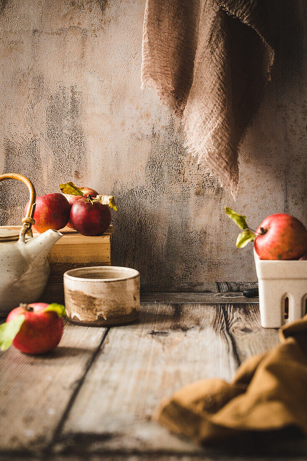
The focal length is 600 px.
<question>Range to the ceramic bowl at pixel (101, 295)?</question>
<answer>0.833 m</answer>
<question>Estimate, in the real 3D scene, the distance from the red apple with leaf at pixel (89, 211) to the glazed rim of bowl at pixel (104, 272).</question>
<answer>0.113 m</answer>
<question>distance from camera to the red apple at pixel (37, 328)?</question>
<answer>0.749 m</answer>
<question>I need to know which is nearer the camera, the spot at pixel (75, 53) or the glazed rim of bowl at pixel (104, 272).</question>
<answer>The glazed rim of bowl at pixel (104, 272)</answer>
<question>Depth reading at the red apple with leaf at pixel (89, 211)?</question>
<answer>0.969 m</answer>
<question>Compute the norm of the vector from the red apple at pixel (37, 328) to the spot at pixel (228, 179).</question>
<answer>0.406 m</answer>
